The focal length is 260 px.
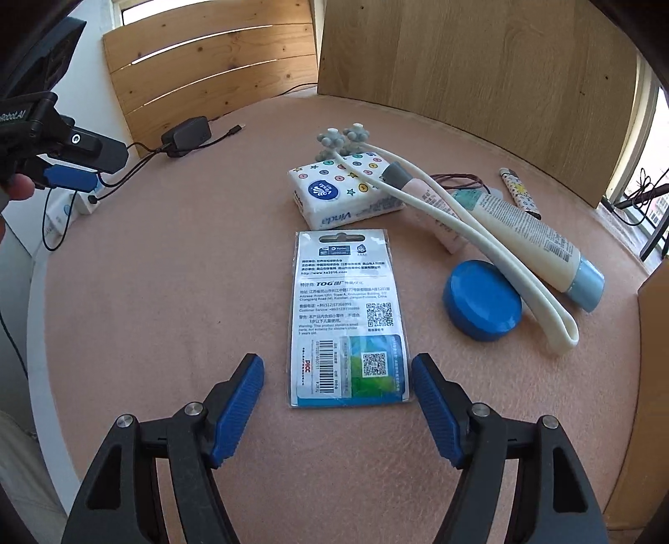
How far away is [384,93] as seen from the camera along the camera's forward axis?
1.015 ft

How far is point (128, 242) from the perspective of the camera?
173 mm

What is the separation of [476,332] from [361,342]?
2.27 inches

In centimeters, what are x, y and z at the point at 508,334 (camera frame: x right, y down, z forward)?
(9.5, 2.5, 11.8)

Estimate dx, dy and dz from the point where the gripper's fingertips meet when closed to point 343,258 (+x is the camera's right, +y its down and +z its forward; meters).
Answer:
(0.003, -0.053, 0.010)

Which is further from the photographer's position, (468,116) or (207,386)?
(468,116)

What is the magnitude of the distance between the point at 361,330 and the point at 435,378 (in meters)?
0.04

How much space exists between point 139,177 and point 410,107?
0.40 m

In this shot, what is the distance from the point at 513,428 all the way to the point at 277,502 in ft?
0.31

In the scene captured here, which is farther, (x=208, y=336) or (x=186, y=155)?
(x=186, y=155)

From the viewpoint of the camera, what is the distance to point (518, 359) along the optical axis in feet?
0.36

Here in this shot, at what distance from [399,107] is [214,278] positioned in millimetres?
365

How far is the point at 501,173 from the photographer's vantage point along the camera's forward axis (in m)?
0.21

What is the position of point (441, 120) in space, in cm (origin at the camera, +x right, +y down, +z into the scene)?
(15.7, -25.0, 30.1)

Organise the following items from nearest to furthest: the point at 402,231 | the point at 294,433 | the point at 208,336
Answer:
the point at 294,433 → the point at 208,336 → the point at 402,231

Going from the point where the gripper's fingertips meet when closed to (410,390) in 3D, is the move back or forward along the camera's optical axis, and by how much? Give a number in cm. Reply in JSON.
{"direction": "back", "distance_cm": 2.5}

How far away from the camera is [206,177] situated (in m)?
0.22

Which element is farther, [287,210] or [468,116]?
[468,116]

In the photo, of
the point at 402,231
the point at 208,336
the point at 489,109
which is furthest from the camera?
the point at 489,109

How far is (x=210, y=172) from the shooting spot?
0.22 metres

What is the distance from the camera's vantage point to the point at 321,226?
153 millimetres

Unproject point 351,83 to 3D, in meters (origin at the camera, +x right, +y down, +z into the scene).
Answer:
(0.025, -0.338, 0.326)

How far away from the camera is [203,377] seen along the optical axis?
111 millimetres

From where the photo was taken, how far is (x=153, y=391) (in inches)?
4.13

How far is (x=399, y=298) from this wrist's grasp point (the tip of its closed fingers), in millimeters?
46

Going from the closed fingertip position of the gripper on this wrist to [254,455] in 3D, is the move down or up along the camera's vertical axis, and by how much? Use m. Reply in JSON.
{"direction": "down", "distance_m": 0.035}

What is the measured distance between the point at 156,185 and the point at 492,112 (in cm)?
44.9
